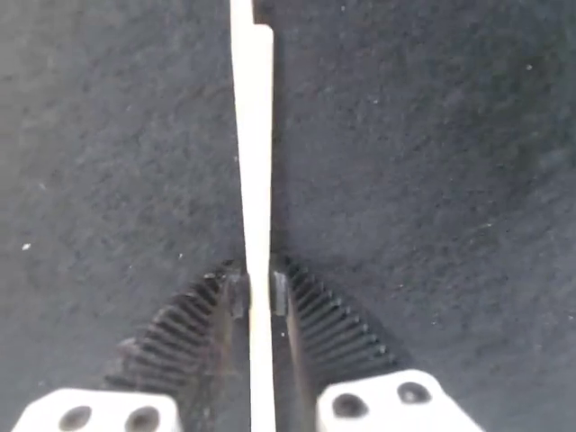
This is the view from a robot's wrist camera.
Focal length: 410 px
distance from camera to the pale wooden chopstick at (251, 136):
10 centimetres.
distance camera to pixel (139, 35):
9 centimetres.
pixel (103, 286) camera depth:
12 centimetres.
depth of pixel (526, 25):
10 centimetres.
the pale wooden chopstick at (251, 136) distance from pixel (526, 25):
7 centimetres.
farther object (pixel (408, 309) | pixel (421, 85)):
Pixel (408, 309).
